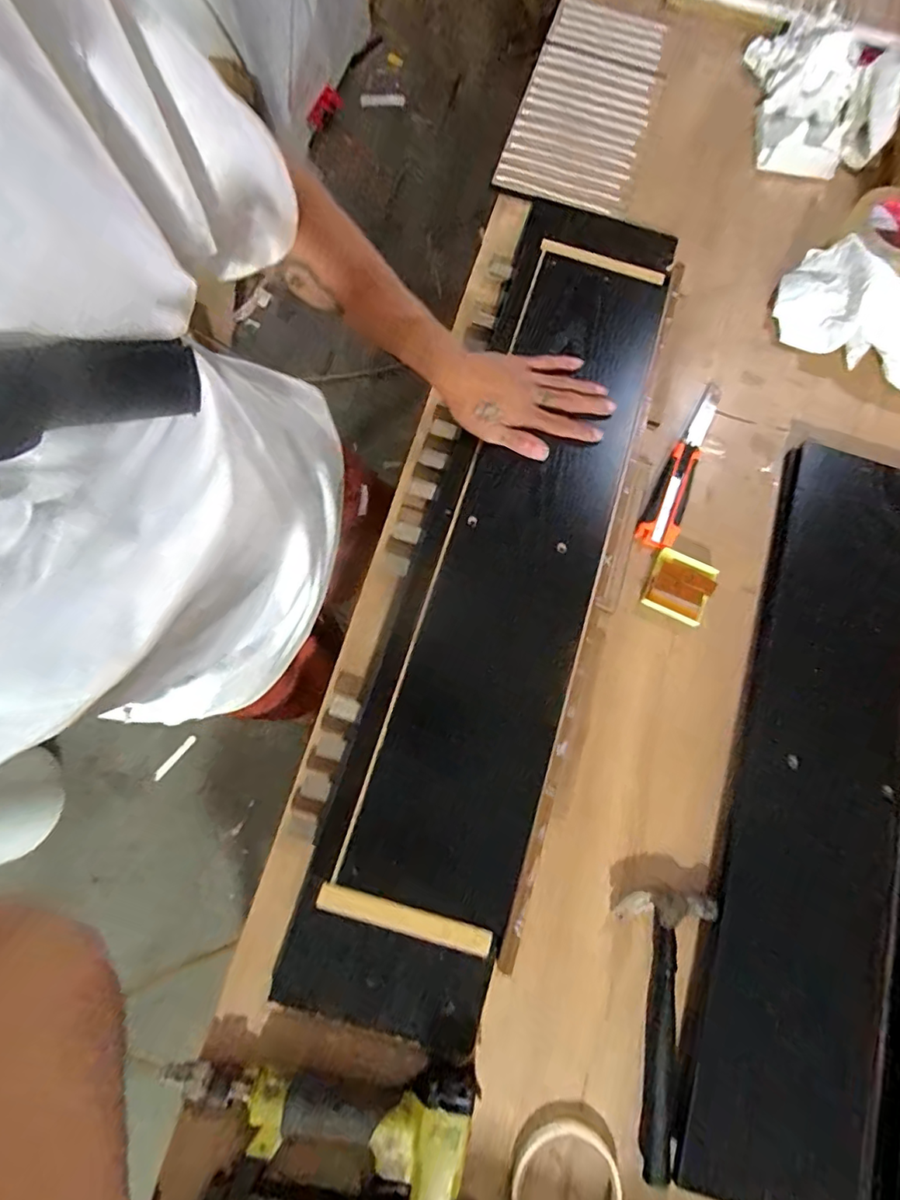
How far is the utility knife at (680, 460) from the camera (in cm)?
59.7
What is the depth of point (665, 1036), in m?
0.445
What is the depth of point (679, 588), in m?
0.553
